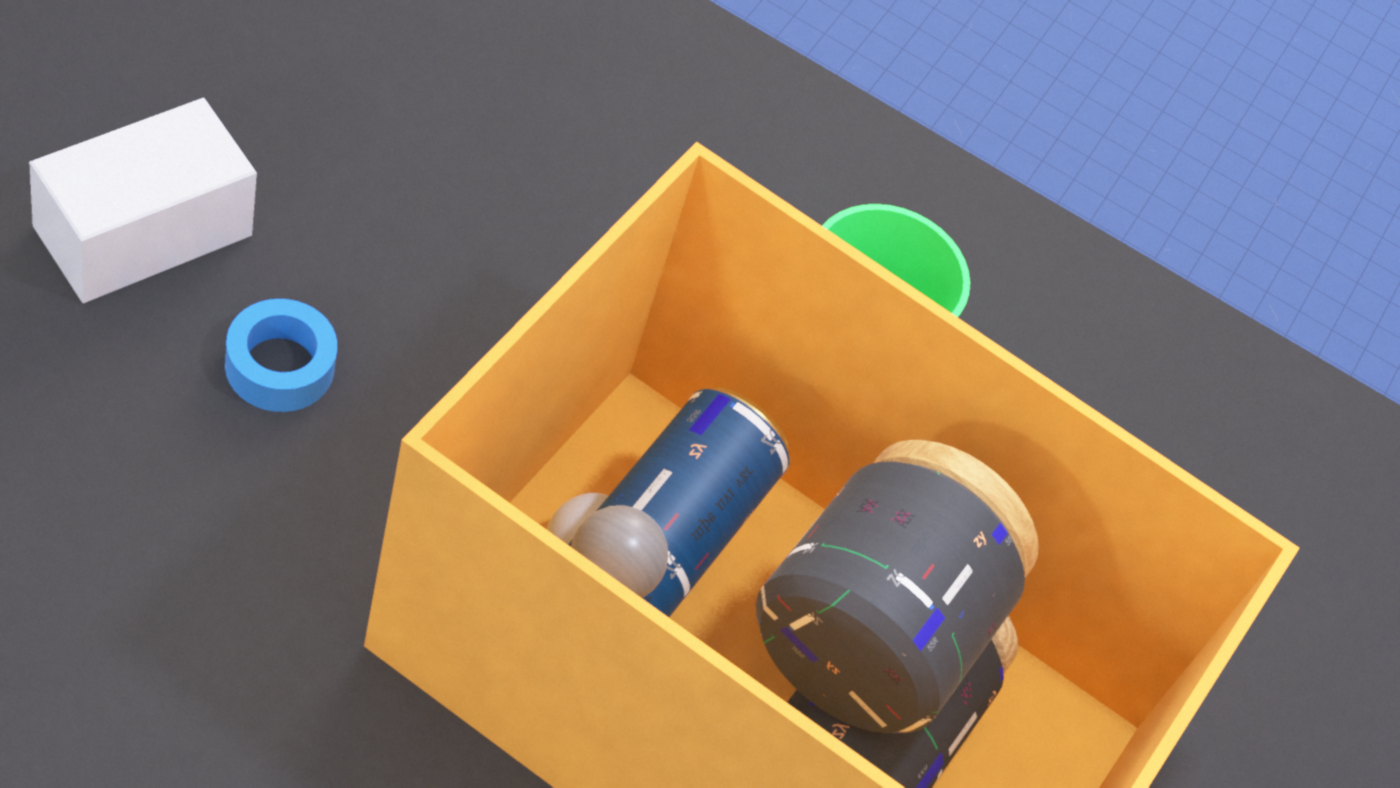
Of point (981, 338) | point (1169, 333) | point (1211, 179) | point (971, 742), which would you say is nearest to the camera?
point (981, 338)

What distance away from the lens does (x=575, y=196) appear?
46.86 inches

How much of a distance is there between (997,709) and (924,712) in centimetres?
15.1

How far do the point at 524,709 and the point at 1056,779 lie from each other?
250 millimetres

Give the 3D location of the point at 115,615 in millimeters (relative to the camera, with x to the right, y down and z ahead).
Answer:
(-251, 95, 1014)

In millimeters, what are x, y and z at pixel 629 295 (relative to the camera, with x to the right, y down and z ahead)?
(-31, -43, 1040)

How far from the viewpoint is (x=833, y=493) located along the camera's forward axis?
1.101m

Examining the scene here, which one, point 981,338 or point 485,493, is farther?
point 981,338

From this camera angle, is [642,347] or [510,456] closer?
[510,456]

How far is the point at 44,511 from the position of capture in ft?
3.393

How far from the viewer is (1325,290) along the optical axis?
6.969 feet

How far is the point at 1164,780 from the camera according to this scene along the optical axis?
1.073 metres

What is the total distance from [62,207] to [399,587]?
24.8cm

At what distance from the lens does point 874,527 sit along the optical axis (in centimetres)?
93.3

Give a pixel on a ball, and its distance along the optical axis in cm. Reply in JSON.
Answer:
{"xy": [624, 546], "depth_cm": 94.0}

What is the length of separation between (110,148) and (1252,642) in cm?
58.4

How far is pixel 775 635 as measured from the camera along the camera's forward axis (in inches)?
37.54

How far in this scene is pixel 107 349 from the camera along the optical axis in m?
1.086
